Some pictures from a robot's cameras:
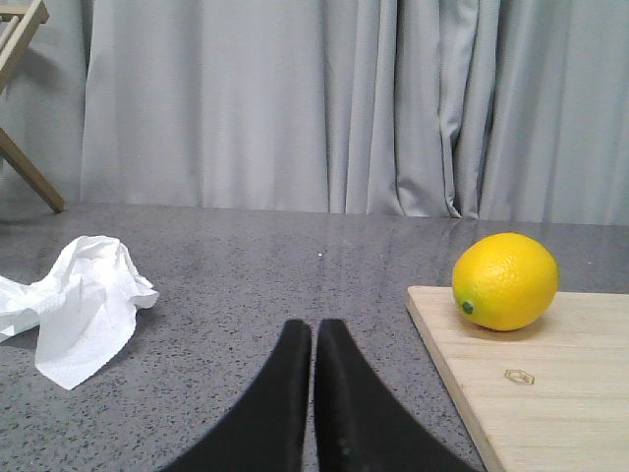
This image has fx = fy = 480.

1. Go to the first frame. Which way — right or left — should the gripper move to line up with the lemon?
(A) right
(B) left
A
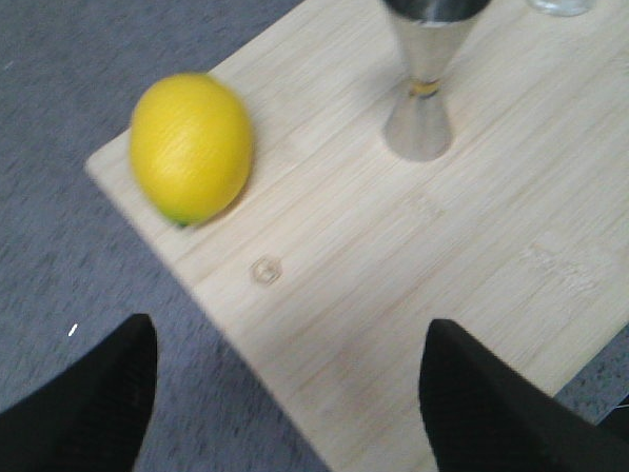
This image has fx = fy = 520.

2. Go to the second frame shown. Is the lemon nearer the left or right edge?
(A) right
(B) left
B
